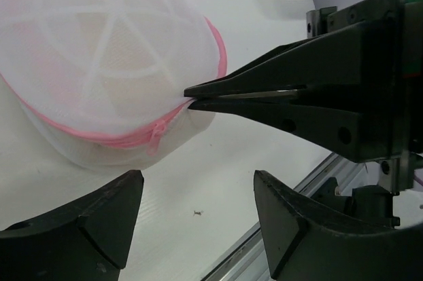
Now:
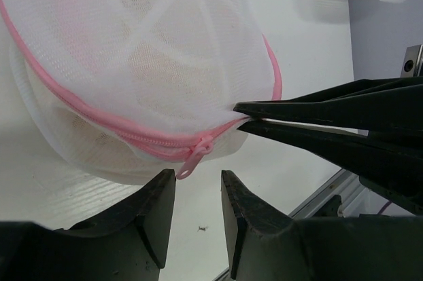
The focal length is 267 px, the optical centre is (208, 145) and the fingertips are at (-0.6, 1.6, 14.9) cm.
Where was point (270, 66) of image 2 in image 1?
[216, 50]
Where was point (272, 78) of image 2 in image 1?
[217, 60]
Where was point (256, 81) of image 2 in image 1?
[201, 67]
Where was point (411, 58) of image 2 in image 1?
[309, 21]
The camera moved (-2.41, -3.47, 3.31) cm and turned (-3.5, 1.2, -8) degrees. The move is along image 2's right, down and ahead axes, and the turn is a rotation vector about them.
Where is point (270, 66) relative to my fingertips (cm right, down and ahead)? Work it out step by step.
Same point in image 1: (216, 50)
Lens distortion: small
Without the rotation = (216, 50) rotated by (3.5, -1.2, 8) degrees = (225, 33)
Disparity in x = 225 - 270 = -45 px
Pixels from centre = 225 - 208 = 17 px
Depth = (focal length * move right - pixels from centre * move ahead) / disparity = (267 * (-2.41) - 17 * 3.31) / (-45) = (-643.47 - 56.27) / (-45) = -699.74 / (-45) = 15.5 cm
Right of the camera = (x - centre x) * depth / focal length = (270 - 208) * 15.5 / 267 = 3.6 cm
Down from the camera = (y - centre y) * depth / focal length = (66 - 145) * 15.5 / 267 = -4.6 cm
From the fingertips = (right, down, depth) - fingertips = (3.6, -4.6, 15.5) - (-0.6, 1.6, 14.9) = (4.2, -6.2, 0.6) cm
Between the fingers? no
